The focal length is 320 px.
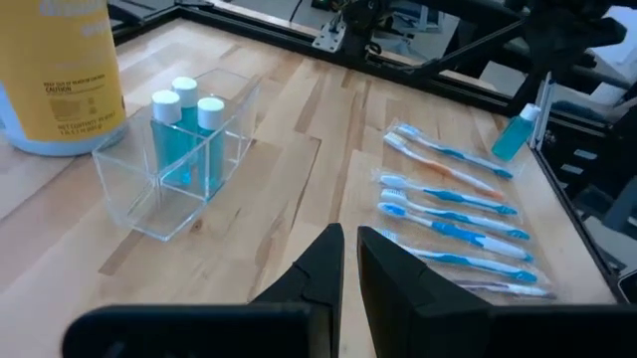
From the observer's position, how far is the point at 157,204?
1.032 ft

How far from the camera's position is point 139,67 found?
491mm

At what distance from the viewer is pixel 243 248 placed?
0.300 meters

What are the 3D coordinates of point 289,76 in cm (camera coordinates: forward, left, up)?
(58.2, 5.9, 19.2)

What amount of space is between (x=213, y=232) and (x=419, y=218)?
0.226m

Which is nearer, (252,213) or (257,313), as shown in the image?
(257,313)

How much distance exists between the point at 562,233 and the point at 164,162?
48.9cm

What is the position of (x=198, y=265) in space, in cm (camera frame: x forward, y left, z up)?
(27.7, 10.6, -7.2)

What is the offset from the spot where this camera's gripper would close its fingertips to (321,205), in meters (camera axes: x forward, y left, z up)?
(0.256, 0.010, -0.007)

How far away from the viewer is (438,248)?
0.350 metres

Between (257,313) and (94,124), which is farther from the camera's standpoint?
(94,124)

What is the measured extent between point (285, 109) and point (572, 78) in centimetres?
86.1

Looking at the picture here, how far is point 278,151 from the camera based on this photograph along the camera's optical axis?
1.372ft

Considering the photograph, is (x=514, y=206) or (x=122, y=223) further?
(x=514, y=206)

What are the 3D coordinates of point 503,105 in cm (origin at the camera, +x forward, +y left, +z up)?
(65.7, -37.3, 15.7)

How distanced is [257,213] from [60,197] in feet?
0.591

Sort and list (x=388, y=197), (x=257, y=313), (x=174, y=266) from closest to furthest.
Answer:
1. (x=257, y=313)
2. (x=174, y=266)
3. (x=388, y=197)

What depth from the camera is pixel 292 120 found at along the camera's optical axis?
47.7 cm

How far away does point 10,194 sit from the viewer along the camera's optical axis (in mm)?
285

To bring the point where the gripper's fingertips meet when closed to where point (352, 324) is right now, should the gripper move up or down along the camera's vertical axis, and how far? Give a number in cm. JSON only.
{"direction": "down", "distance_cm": 10.2}

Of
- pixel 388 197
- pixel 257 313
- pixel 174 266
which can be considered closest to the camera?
pixel 257 313

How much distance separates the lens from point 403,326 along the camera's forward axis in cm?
6.4

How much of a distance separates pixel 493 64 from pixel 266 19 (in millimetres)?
634

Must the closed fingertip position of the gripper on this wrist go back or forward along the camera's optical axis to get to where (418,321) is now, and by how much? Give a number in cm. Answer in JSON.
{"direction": "back", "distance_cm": 5.3}

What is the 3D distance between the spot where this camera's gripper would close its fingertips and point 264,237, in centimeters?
21.9

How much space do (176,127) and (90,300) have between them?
152 mm

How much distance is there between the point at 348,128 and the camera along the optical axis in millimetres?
497
